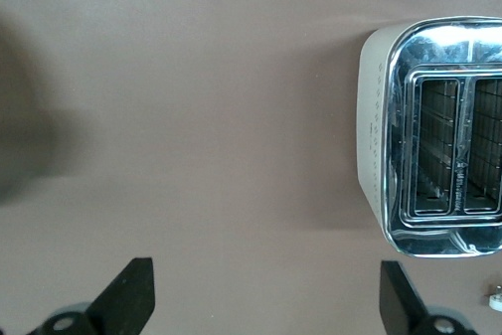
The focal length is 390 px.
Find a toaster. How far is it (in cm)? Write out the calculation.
Pixel: (463, 137)
Opposite edges: (449, 18), (449, 255)
Size in pixels = 255 - 18 = 237 px
Actual size ≈ 24.4 cm
Distance from the camera = focal length · actual size / size in pixels = 390 · 24.4 / 237 = 40.2 cm
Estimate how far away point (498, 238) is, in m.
0.40
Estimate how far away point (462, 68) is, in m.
0.36
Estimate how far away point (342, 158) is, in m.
0.57
